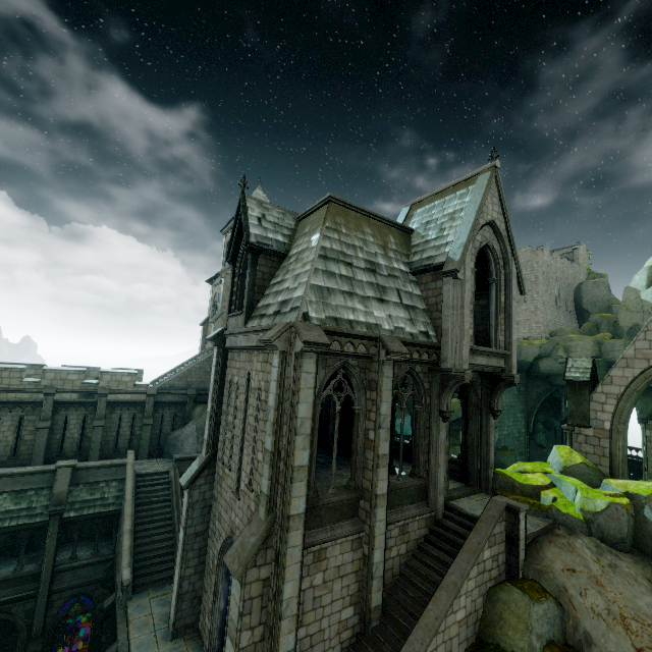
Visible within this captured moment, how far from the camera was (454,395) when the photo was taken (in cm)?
3472

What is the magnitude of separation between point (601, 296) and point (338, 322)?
49.1 meters

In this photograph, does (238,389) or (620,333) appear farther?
(620,333)

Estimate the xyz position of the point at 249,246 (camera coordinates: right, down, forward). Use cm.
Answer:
(-319, -332, 1353)

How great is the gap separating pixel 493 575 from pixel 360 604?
4.51 meters

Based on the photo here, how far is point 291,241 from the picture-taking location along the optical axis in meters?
15.1

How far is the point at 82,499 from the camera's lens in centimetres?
1836

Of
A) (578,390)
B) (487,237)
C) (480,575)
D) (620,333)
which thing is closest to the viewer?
(480,575)

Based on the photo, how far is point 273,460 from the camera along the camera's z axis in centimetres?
935

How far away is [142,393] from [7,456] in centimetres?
768

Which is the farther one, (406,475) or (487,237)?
(487,237)

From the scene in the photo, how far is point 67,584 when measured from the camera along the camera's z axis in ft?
56.4

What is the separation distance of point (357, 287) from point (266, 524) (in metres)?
8.14

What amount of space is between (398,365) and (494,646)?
874 cm

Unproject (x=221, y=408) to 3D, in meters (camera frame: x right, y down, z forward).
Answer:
(-4.81, 3.78, 15.02)

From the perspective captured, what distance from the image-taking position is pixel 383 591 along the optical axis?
439 inches

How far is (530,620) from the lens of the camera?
9422 millimetres

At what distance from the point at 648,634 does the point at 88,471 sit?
25.3m

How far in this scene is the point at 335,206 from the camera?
46.6 feet

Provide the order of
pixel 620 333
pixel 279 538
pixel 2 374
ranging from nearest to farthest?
pixel 279 538
pixel 2 374
pixel 620 333

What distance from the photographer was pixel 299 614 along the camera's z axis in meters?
9.05

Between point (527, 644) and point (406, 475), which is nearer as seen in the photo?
point (527, 644)

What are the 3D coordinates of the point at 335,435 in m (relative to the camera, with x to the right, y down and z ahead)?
(0.33, 3.69, 10.98)
